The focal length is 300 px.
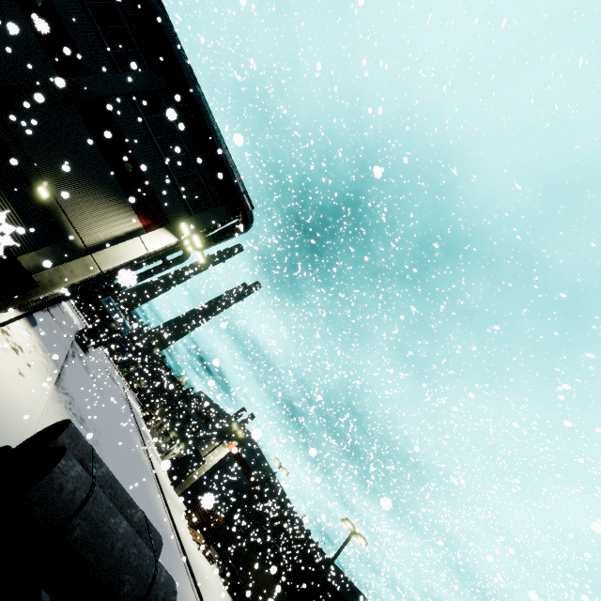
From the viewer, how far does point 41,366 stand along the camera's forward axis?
16.8 m

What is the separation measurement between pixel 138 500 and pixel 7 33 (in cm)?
2626

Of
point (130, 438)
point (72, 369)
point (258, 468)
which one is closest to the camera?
point (72, 369)

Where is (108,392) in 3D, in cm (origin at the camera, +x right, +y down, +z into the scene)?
(-2396, 1154, 3750)

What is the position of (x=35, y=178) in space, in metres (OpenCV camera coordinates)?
(-12.70, -5.82, 14.39)

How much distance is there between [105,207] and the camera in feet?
52.5

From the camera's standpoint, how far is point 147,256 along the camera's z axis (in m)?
24.2

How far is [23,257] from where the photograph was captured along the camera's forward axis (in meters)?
14.2

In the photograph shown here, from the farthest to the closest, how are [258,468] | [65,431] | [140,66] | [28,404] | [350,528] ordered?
[258,468]
[350,528]
[140,66]
[28,404]
[65,431]

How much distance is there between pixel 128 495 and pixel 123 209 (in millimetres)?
16209

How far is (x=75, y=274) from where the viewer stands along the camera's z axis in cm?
1514

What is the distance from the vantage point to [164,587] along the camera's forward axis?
3.53m

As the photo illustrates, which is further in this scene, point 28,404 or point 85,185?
point 85,185

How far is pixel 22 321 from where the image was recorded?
61.8ft

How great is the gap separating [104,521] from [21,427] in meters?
10.5

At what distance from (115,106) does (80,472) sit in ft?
64.0

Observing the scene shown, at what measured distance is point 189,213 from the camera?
1847cm

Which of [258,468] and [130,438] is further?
[258,468]

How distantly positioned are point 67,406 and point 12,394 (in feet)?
25.9

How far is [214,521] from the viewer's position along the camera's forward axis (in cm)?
3139

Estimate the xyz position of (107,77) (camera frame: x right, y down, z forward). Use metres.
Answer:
(-10.17, -11.75, 15.84)

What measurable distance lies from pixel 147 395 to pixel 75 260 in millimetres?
71989

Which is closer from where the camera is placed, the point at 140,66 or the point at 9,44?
the point at 9,44
